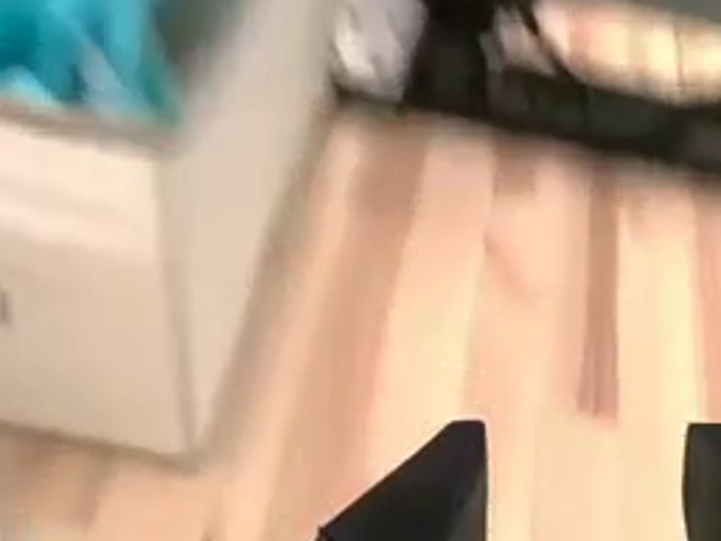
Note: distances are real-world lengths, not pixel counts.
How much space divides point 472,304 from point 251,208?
0.152m

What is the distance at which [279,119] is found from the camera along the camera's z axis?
46.2 centimetres

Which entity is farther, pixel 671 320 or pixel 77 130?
pixel 671 320

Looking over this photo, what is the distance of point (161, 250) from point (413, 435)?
0.194 m

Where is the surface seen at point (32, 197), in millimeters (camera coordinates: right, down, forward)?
(-104, -23, 314)

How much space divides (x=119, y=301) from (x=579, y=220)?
0.330 metres

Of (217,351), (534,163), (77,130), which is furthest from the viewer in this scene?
(534,163)

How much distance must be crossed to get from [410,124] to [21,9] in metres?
0.266

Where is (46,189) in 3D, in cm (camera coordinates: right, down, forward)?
(-9.8, -2.5, 30.9)

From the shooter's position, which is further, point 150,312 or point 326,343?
point 326,343

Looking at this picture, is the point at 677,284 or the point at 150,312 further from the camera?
the point at 677,284

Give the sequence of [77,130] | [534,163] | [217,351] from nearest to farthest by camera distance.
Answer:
1. [77,130]
2. [217,351]
3. [534,163]

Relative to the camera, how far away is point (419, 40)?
59.9 centimetres

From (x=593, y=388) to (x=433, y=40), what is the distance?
251 mm

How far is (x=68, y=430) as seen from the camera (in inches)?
16.84

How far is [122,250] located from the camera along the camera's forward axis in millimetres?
324

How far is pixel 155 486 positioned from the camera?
0.435 meters

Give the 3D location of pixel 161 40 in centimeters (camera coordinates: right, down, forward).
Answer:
(-11.5, -13.6, 56.9)

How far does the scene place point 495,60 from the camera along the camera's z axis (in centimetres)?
61.1

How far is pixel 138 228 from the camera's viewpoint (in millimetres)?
313

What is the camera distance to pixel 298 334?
500mm

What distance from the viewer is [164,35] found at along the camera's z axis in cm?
56.8

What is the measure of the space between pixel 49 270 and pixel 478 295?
0.261 m
